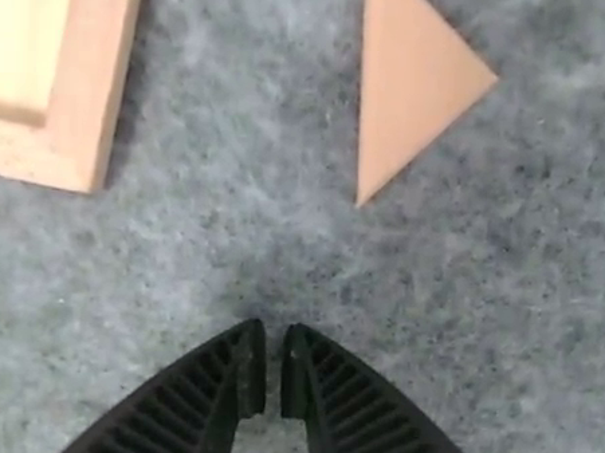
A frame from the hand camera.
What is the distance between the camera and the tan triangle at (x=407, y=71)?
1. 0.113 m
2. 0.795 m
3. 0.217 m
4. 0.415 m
1
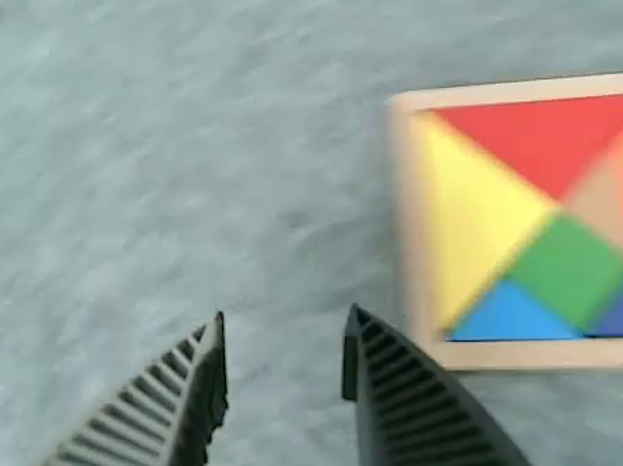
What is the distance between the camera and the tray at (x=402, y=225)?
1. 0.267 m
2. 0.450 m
1
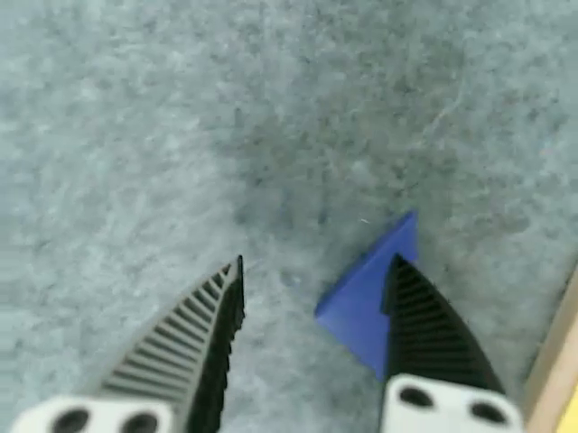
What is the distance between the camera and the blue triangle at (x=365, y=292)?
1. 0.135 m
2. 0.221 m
1
